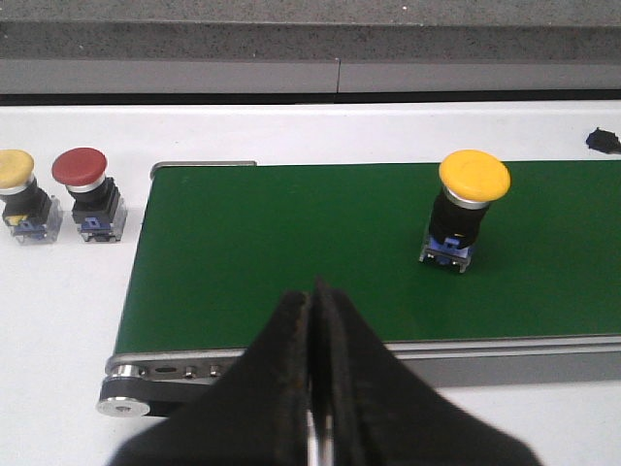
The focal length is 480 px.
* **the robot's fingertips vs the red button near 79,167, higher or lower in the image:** lower
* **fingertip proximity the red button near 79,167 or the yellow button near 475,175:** the yellow button
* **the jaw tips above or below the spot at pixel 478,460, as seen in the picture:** above
